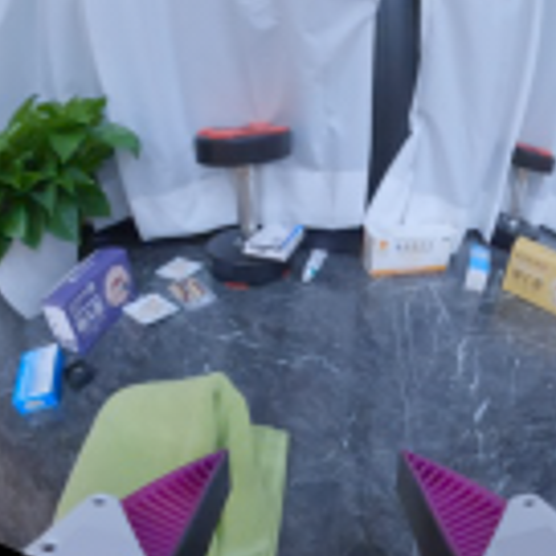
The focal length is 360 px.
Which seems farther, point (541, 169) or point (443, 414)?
point (541, 169)

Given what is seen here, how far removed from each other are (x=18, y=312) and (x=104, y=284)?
0.284 meters

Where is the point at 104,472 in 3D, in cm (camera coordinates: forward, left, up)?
(28.5, 17.9, -18.4)

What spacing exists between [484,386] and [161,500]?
436mm

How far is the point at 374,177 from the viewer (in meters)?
0.629

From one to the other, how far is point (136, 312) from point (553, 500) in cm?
65.3

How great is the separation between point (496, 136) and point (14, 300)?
3.228ft

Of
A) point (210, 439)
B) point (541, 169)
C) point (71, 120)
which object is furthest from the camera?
point (541, 169)

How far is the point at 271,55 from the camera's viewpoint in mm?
496

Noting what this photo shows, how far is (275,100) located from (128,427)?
53.5cm

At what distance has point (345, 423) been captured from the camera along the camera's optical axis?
373 millimetres

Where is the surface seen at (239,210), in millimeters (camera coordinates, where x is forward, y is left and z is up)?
(632, 70, 122)

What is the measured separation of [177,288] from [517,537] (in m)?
0.624

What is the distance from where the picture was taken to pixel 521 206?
2.550ft

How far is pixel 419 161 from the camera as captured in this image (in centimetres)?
61.3

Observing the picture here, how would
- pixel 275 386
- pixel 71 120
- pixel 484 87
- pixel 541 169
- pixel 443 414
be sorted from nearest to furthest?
pixel 443 414 → pixel 275 386 → pixel 71 120 → pixel 484 87 → pixel 541 169

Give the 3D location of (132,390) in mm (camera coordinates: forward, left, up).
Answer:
(332, 151, -110)

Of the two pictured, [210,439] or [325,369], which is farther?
[325,369]

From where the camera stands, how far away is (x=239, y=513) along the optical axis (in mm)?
265

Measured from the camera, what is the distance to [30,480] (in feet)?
0.970

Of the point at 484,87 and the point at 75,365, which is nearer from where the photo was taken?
the point at 75,365

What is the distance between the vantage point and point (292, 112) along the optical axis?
1.871 ft

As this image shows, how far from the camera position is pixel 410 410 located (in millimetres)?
378
